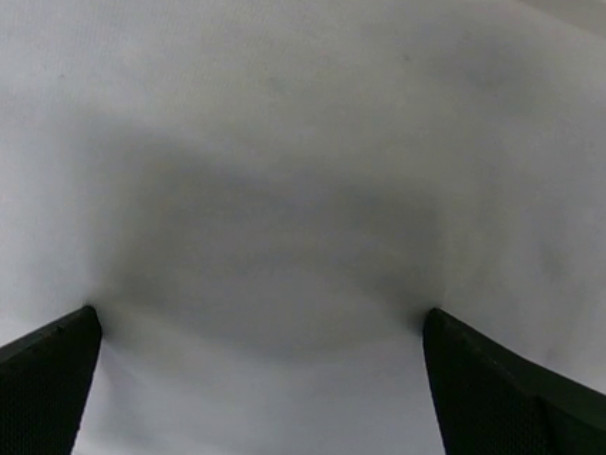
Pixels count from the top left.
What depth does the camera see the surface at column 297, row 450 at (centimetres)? Maybe 16.8cm.
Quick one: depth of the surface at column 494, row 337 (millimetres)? It's roughly 148mm from the lens.
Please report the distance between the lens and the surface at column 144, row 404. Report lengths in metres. 0.156m, roughly.
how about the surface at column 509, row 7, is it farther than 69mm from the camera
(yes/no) Yes.
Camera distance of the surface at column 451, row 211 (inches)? It's roughly 5.2in from the lens.
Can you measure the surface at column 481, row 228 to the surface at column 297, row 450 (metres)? Just about 0.088m.
